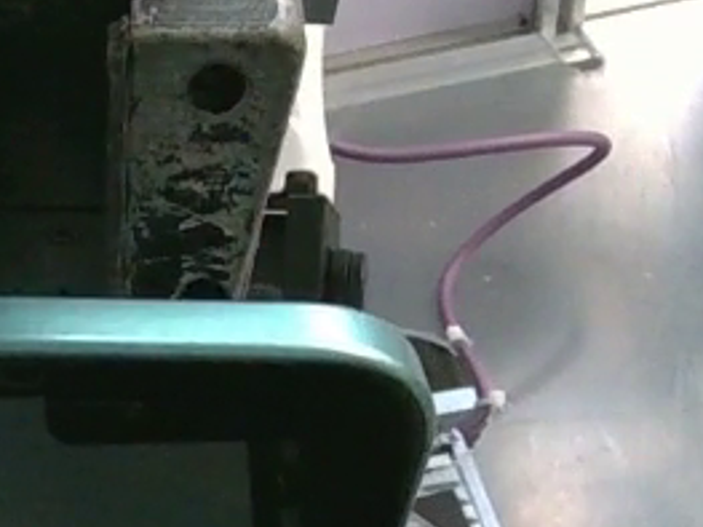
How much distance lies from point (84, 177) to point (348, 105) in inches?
24.12

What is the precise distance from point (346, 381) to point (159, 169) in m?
0.059

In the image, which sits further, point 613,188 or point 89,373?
point 613,188

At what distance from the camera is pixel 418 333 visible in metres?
0.620

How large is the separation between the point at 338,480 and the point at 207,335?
0.065 feet

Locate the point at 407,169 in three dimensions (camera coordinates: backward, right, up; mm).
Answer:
(-725, 29, 55)

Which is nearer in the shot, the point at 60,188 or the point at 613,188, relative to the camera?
the point at 60,188

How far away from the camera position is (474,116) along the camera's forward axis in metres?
0.762

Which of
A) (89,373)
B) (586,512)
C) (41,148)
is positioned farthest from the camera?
(586,512)

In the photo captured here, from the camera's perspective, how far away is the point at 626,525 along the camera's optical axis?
53.2cm

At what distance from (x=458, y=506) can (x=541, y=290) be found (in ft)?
0.498

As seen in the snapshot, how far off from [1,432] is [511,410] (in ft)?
1.638

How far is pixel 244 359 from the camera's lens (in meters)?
0.098

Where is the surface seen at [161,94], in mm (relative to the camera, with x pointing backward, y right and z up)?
(-144, -24, 21)

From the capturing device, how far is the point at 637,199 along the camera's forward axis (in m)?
0.698

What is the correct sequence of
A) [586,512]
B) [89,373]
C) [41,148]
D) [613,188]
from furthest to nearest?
[613,188] → [586,512] → [41,148] → [89,373]

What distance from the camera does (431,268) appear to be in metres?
0.658

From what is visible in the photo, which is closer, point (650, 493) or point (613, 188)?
point (650, 493)

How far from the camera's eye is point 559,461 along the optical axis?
559mm

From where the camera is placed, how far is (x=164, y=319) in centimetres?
9.9

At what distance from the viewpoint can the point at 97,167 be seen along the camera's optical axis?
0.555 ft

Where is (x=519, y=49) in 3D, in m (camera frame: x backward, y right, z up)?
(-0.811, 0.103, 0.138)
